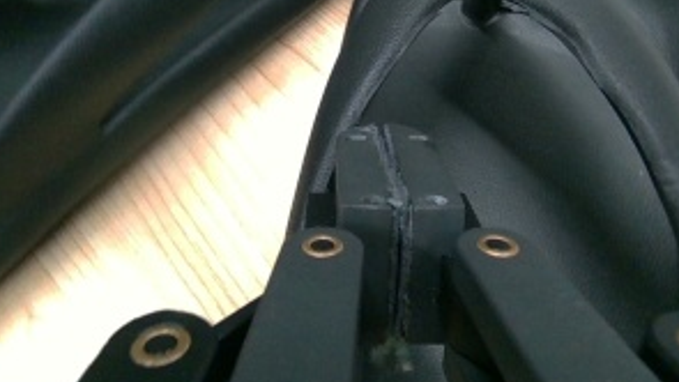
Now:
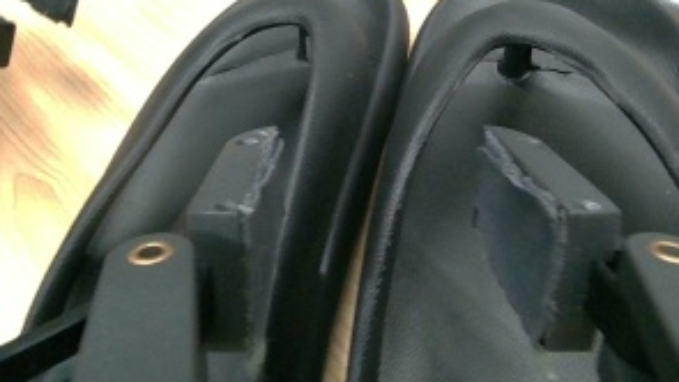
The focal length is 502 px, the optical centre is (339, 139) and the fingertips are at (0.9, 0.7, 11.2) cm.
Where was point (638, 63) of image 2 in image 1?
[624, 19]
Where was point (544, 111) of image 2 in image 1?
[510, 63]
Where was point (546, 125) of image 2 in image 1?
[511, 80]
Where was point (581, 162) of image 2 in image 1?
[546, 126]
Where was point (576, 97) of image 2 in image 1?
[548, 48]
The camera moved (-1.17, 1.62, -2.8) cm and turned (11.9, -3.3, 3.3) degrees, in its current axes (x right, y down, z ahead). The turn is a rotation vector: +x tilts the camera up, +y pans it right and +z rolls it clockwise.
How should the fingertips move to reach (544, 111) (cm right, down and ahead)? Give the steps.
In image 1: (510, 63)
Lens distortion: small
Corrected for the turn = (510, 63) rotated by (-11.9, 3.3, -3.3) degrees = (539, 157)
Shift in y = 157 - 111 = 46 px
Pixels from centre = 157 - 139 = 18 px
Depth = (focal length * move down - pixels from centre * move ahead) / shift = (502 * 1.62 - 18 * (-2.8)) / 46 = (813.24 - (-50.4)) / 46 = 863.64 / 46 = 18.8 cm
Right of the camera = (x - centre x) * depth / focal length = (544 - 339) * 18.8 / 502 = 7.7 cm
Down from the camera = (y - centre y) * depth / focal length = (111 - 139) * 18.8 / 502 = -1.0 cm
From the fingertips = (right, down, depth) - fingertips = (7.7, -1.0, 18.8) - (0.9, 0.7, 11.2) = (6.8, -1.7, 7.6) cm
Between the fingers? no
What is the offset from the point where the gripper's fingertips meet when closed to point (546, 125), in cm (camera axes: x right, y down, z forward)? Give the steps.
In image 1: (511, 80)
Lens distortion: small
Corrected for the turn = (511, 80) rotated by (-11.9, 3.3, -3.3) degrees = (542, 174)
Shift in y = 174 - 125 = 49 px
Pixels from centre = 174 - 139 = 35 px
Depth = (focal length * move down - pixels from centre * move ahead) / shift = (502 * 1.62 - 35 * (-2.8)) / 49 = (813.24 - (-98)) / 49 = 911.24 / 49 = 18.6 cm
Right of the camera = (x - centre x) * depth / focal length = (546 - 339) * 18.6 / 502 = 7.7 cm
Down from the camera = (y - centre y) * depth / focal length = (125 - 139) * 18.6 / 502 = -0.5 cm
From the fingertips = (right, down, depth) - fingertips = (7.7, -0.5, 18.6) - (0.9, 0.7, 11.2) = (6.8, -1.2, 7.4) cm
Between the fingers? no
